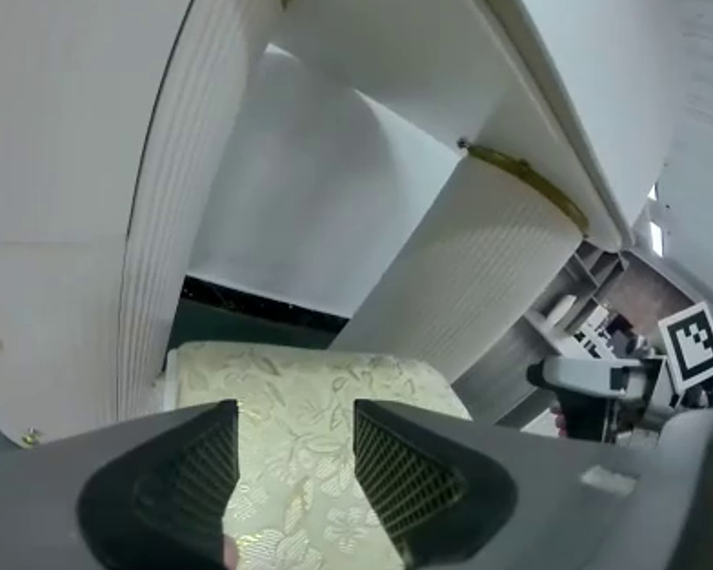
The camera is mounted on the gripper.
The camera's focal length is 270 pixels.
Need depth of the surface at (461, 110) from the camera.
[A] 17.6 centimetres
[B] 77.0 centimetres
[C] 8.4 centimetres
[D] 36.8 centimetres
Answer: [D]
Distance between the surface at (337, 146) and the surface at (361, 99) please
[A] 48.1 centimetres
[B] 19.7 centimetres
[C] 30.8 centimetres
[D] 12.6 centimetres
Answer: [D]
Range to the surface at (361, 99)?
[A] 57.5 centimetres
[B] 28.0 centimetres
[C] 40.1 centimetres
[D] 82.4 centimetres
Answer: [A]
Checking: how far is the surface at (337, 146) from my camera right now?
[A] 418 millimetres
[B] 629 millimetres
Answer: [B]
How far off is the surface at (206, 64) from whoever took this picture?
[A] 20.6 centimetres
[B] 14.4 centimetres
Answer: [B]
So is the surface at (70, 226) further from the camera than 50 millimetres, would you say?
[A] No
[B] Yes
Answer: [B]
